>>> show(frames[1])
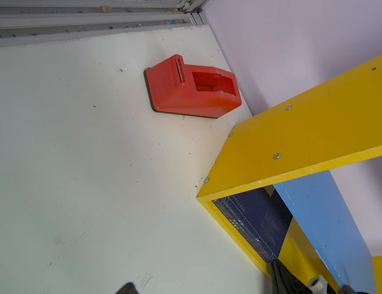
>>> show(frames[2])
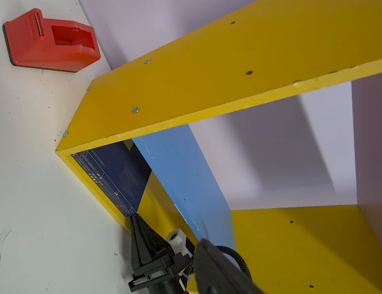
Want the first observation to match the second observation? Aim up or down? down
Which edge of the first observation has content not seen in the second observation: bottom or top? top
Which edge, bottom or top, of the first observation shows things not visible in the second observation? top
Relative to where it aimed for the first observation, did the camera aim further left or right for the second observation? right
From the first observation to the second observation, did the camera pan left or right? right
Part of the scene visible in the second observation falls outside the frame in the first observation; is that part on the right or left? right
